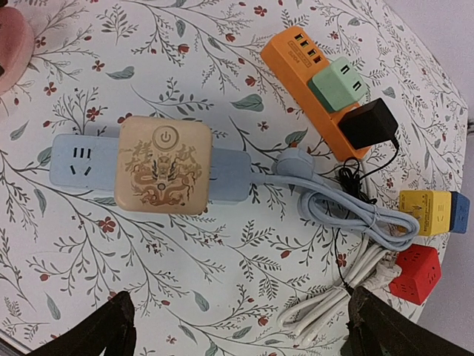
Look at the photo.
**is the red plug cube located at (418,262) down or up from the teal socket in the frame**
down

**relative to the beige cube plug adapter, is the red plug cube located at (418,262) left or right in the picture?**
right

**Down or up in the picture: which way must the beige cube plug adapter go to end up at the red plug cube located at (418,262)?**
down

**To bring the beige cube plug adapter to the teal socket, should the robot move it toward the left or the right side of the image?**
right

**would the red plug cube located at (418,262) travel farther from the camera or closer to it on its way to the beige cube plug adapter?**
closer

